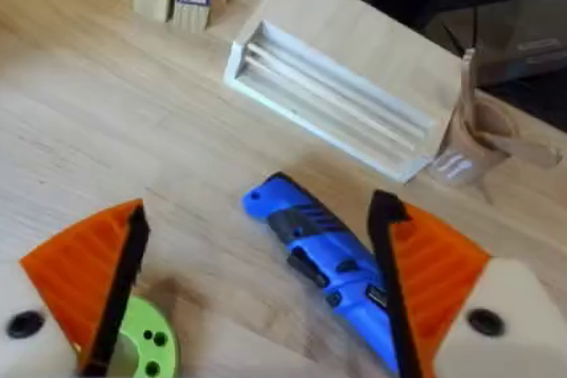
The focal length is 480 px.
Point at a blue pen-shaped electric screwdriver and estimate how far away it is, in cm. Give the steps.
Position in the image: (327, 253)
Edge pixels: (318, 287), (363, 245)
Apparent size = sqrt((363 - 318)^2 + (287 - 245)^2) = 62 px
Real size: about 4.6 cm
Distance = focal length * real size / apparent size = 480 * 4.6 / 62 = 35.6 cm
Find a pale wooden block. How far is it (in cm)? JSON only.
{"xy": [151, 0], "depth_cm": 43.9}
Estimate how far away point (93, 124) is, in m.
0.40
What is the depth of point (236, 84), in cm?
43.8
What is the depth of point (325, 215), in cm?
37.1
